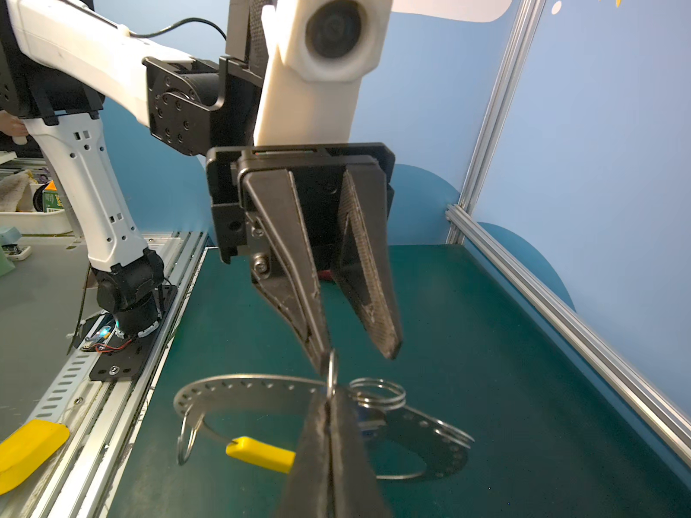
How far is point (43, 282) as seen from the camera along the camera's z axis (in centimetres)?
55.8

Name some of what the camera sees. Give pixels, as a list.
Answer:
- keyring [379,403]
- yellow tag [261,453]

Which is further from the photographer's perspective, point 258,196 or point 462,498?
point 462,498

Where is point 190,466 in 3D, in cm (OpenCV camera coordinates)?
(-19.5, 24.2, 36.8)

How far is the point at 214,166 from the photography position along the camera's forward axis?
0.475 feet

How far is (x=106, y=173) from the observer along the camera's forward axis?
340 mm

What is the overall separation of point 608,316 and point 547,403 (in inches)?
6.95

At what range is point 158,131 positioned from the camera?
0.219 meters

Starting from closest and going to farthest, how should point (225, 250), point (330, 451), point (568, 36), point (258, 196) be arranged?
1. point (330, 451)
2. point (258, 196)
3. point (225, 250)
4. point (568, 36)

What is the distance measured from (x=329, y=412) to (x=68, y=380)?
1.804 ft

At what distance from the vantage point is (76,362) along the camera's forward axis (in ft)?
1.446

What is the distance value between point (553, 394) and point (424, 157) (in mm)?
552

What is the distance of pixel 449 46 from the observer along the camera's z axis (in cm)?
64.9

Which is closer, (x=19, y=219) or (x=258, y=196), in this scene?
(x=258, y=196)

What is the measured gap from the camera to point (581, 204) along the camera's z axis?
563mm

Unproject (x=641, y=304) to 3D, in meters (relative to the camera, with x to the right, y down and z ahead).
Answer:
(0.452, 0.064, 0.487)

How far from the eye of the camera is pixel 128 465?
35.8 centimetres

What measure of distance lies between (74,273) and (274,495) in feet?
1.976
